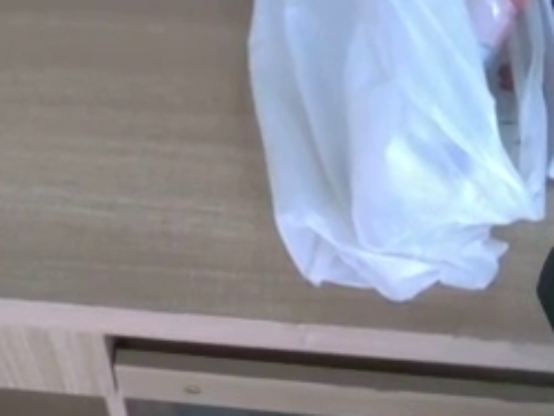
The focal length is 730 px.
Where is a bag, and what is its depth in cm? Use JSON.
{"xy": [399, 176], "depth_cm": 33.3}
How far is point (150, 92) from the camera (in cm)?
49.3
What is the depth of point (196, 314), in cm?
39.4
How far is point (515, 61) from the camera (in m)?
0.421
